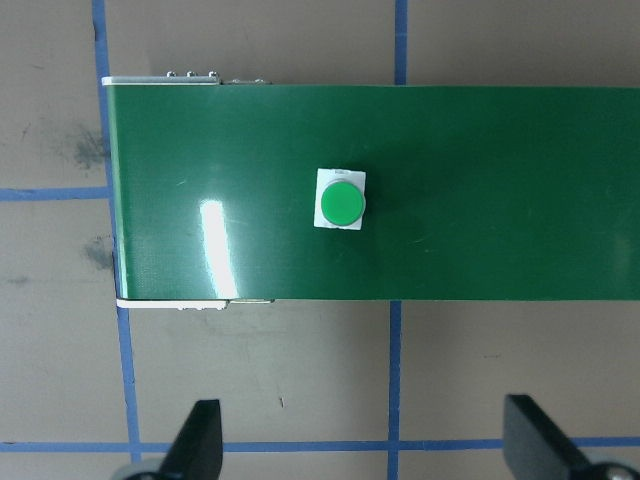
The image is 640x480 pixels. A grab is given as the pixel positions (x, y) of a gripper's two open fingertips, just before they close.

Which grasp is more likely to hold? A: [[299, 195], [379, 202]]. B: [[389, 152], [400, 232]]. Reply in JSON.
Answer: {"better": "A", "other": "misses"}

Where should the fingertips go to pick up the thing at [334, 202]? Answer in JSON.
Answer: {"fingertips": [[300, 195], [378, 203]]}

